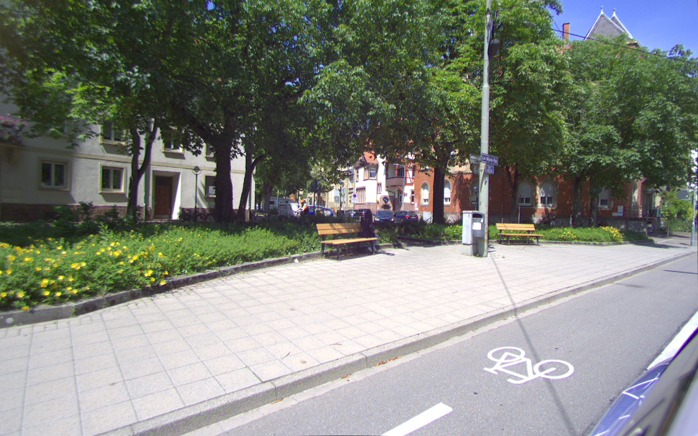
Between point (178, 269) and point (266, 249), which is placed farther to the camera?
point (266, 249)

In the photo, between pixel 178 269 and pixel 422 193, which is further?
pixel 422 193

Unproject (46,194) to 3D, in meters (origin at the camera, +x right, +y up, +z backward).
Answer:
(-16.91, 1.07, -20.46)

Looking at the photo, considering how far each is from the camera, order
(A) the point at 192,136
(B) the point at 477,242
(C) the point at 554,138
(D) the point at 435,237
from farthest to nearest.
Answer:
(C) the point at 554,138 → (D) the point at 435,237 → (A) the point at 192,136 → (B) the point at 477,242

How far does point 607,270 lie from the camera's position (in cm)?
919

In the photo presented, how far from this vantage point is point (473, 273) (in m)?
7.94

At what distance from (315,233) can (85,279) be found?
5.74 m

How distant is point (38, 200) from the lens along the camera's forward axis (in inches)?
795

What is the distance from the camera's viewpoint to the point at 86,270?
463 centimetres

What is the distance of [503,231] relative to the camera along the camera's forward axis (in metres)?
14.9

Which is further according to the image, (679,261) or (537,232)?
(537,232)

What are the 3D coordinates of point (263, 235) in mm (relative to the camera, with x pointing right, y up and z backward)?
(-1889, -500, -8437)

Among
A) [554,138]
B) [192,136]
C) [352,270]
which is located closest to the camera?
[352,270]

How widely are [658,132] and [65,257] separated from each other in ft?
78.6

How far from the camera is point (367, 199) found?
60.7 meters

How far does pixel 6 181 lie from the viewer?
1904 centimetres

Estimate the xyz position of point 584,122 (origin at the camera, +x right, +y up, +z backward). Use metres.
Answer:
(12.59, 4.63, -18.90)

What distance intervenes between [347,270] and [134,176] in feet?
60.2

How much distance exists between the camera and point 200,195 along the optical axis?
27.3 meters

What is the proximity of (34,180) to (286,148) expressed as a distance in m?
15.4

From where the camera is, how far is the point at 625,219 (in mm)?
33076

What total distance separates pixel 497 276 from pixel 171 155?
80.4 feet

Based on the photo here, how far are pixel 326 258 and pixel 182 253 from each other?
11.9 feet
